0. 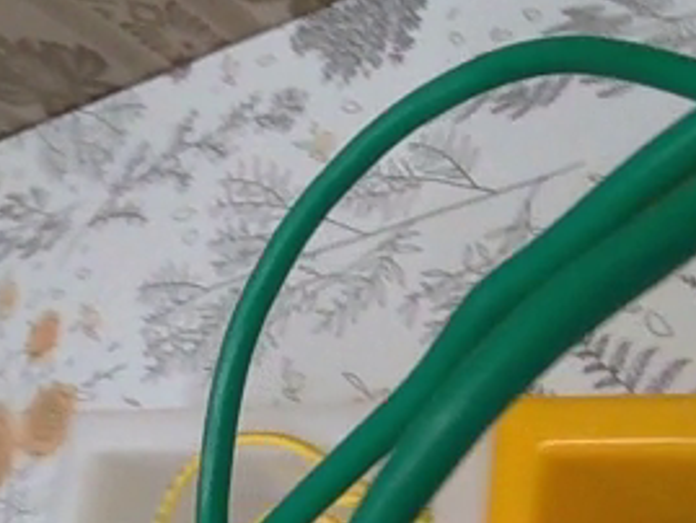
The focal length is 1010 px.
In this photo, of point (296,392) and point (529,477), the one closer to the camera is point (529,477).
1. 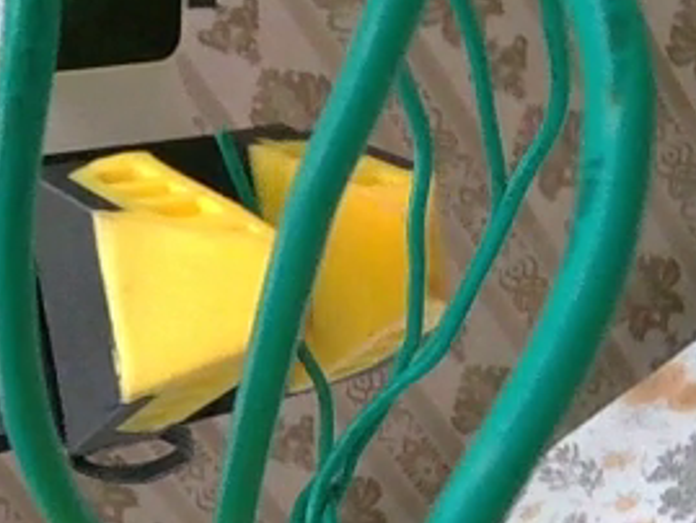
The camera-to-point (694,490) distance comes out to 61.8cm.
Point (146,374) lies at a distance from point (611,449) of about 57.8cm.
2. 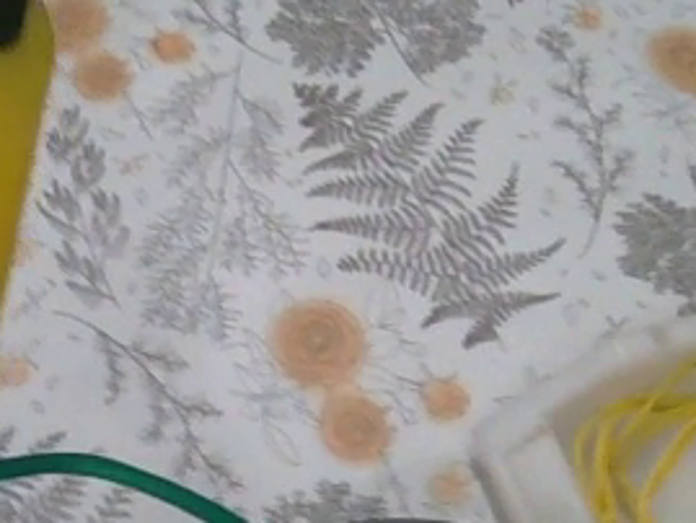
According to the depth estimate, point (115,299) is 43.3cm from the camera.
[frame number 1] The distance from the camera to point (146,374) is 17.0cm.
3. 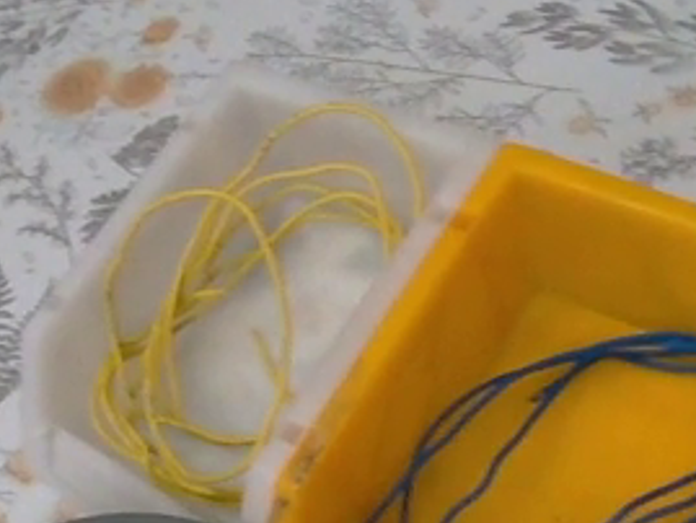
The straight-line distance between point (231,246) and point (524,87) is 14.8cm.
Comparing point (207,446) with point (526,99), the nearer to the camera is point (207,446).
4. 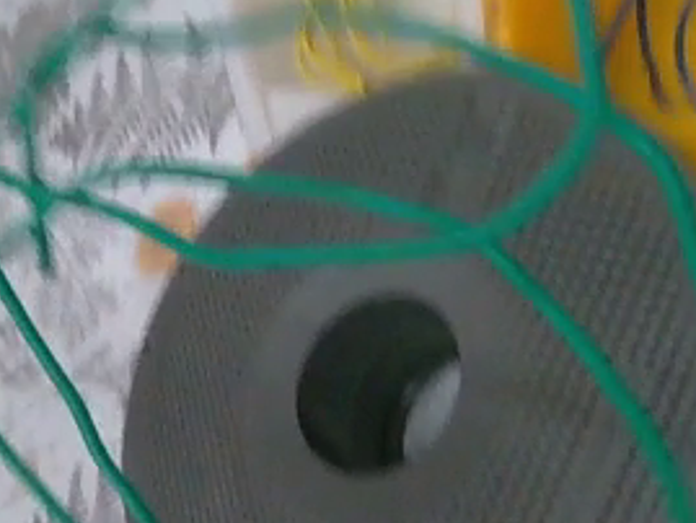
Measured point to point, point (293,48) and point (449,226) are 14.2cm apart.
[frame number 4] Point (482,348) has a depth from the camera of 27.8cm.
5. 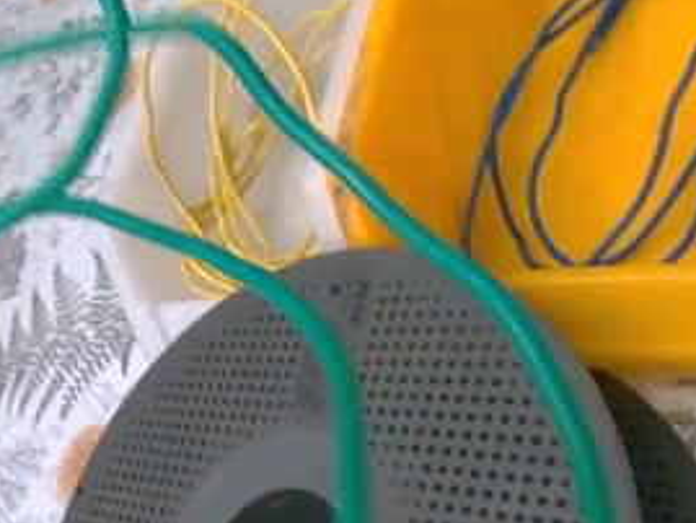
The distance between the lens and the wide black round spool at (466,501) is 24.0cm.
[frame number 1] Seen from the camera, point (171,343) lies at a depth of 16.9cm.
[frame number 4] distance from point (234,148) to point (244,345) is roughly 16.5cm
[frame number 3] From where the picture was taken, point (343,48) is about 51.2cm away.
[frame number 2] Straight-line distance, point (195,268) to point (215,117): 8.2cm.
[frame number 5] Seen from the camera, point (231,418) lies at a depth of 30.4cm.
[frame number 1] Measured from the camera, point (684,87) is 79.7cm away.
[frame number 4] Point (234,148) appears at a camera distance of 47.0cm.
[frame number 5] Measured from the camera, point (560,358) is 24.3cm away.
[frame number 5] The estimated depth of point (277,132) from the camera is 43.7cm.
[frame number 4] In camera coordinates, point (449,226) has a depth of 29.9cm.
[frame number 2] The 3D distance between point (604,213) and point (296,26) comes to 17.4cm.
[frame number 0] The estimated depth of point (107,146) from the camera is 42.2cm.
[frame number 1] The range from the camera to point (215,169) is 23.5cm.
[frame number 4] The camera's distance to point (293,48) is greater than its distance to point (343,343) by 9.1cm.
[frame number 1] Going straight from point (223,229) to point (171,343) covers 2.1cm.
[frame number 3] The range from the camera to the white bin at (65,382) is 37.9cm.
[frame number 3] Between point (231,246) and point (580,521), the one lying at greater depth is point (231,246).
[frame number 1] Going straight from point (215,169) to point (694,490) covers 47.4cm.
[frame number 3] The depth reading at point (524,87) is 47.0cm.
